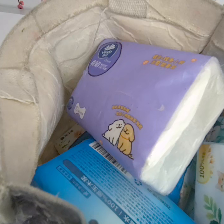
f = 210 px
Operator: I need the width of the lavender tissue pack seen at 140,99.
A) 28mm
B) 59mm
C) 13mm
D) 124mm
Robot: D) 124mm
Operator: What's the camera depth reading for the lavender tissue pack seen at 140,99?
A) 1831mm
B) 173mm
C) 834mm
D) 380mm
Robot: B) 173mm
